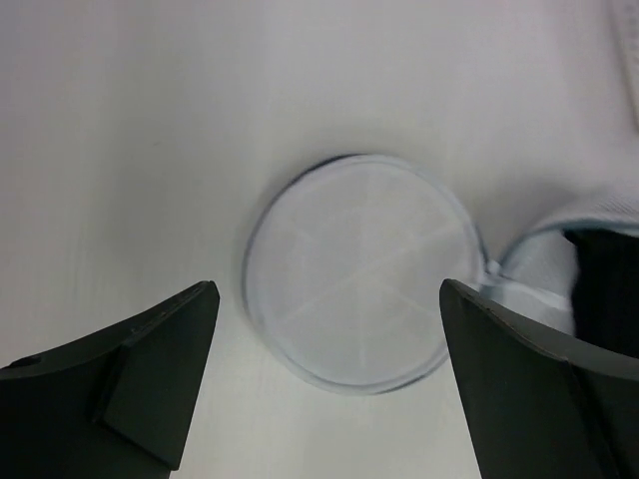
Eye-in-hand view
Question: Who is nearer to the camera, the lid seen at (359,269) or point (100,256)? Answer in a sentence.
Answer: Comparing the lid seen at (359,269) and point (100,256), the smaller distance from the camera belongs to point (100,256).

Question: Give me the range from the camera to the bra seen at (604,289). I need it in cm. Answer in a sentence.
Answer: From the viewpoint of this photo, the bra seen at (604,289) is 24.4 centimeters away.

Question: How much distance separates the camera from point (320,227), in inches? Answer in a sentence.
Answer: The z-distance from the camera to point (320,227) is 10.6 inches.

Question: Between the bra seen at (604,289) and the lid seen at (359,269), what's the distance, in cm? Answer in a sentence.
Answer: The bra seen at (604,289) and the lid seen at (359,269) sit about 15.6 centimeters from each other.

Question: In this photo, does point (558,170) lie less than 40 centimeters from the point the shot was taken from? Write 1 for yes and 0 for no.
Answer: 1

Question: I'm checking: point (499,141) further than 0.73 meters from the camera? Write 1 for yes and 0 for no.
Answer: 0

